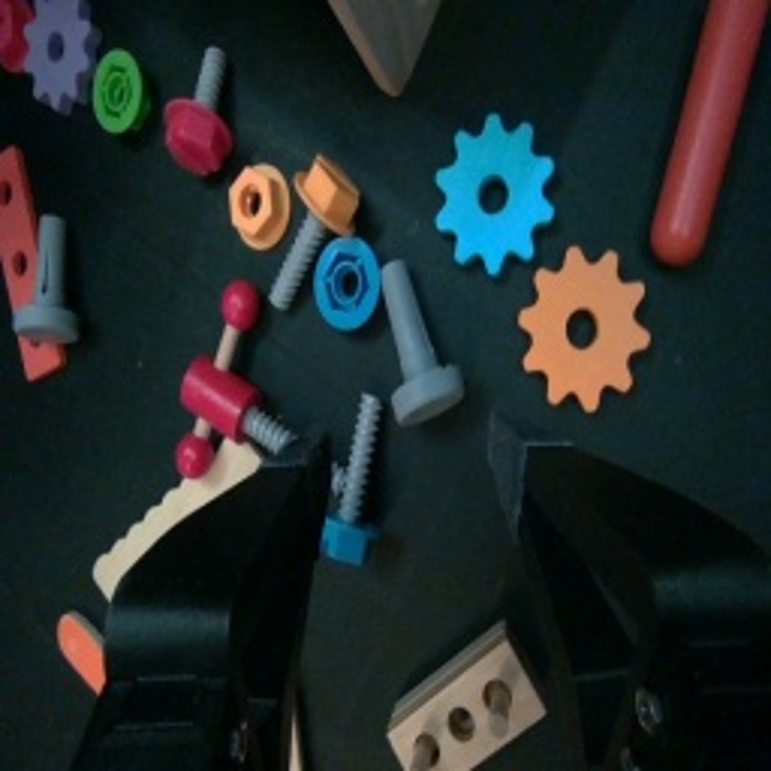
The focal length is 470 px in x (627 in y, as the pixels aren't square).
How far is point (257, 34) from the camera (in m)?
0.25
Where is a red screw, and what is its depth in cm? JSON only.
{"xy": [218, 393], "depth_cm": 24.2}
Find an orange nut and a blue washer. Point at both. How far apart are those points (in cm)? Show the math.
Orange nut: at (260, 206), depth ≈ 25.5 cm
Blue washer: at (350, 287), depth ≈ 23.5 cm
Offset in the image plane ≈ 6.2 cm
Depth offset = 25.5 - 23.5 = 2.0 cm
Total distance = √(offset in the image plane² + depth offset²) = √(6.2² + 2.0²) = 6.5 cm
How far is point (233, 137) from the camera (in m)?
0.26
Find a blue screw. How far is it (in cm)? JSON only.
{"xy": [353, 507], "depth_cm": 22.4}
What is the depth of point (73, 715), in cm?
31.2
